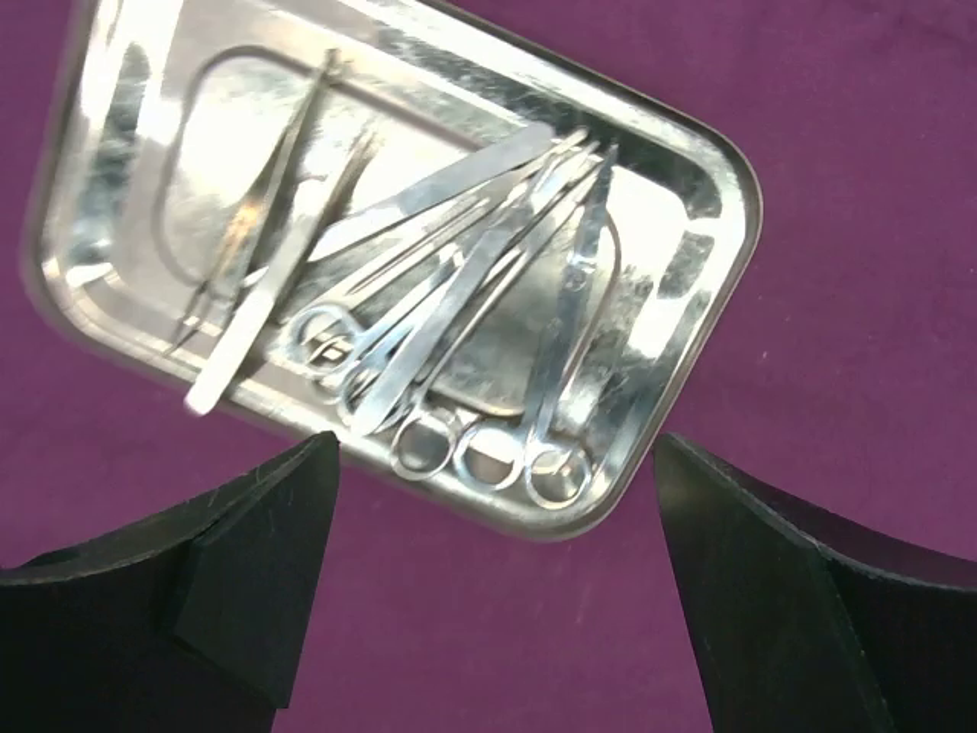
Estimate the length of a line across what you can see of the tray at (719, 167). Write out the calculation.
True size ≈ 25.8 cm
Edges: (54, 106), (698, 353)
Size in the image = √((698 - 54)² + (353 - 106)²) = 690 px
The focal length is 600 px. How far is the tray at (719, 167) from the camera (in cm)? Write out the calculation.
Depth = focal length · true size / size in the image = 600 · 25.8 / 690 = 22.4 cm
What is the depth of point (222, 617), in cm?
8.6
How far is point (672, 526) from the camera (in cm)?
13.1
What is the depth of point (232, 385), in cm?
23.8
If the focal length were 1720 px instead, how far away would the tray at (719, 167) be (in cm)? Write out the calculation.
Depth = focal length · true size / size in the image = 1720 · 25.8 / 690 = 64.3 cm
